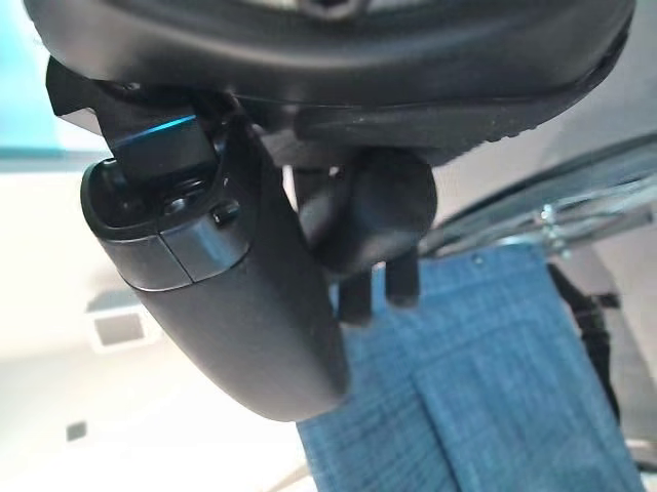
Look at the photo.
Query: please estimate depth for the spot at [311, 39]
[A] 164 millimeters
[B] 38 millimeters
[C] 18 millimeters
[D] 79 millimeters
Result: B
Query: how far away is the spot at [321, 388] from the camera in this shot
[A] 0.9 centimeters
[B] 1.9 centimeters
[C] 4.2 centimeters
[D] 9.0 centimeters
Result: D
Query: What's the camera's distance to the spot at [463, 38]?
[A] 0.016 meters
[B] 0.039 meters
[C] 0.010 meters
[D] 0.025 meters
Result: B
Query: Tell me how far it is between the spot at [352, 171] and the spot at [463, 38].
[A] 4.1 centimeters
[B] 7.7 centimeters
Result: A
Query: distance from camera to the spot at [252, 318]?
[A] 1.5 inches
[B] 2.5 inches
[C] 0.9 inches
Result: B
